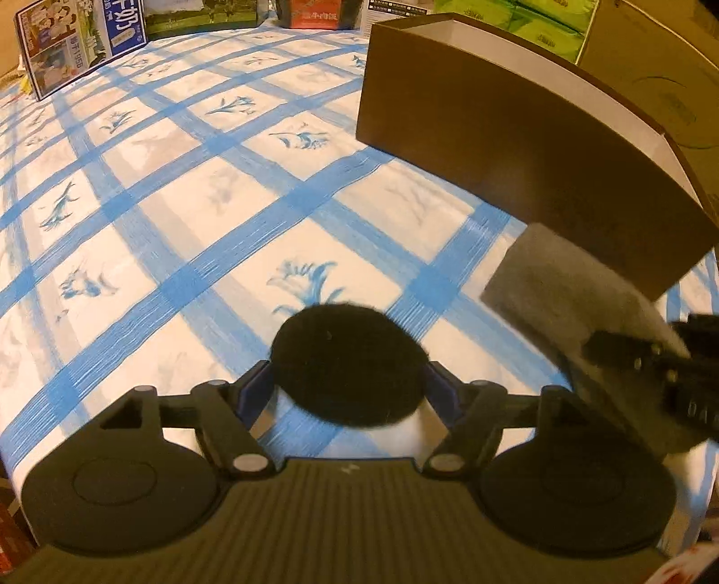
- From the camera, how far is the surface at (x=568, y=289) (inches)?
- 6.5 in.
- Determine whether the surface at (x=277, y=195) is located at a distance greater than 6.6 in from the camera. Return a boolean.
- true
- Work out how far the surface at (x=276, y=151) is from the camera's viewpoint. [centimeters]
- Roughly 27.9 cm from the viewpoint.
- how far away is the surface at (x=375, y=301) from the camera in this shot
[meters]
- Close to 0.206 m.
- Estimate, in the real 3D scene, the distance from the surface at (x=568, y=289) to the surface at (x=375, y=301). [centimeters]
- Around 11.9 cm.
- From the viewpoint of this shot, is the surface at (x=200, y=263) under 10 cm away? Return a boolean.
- false
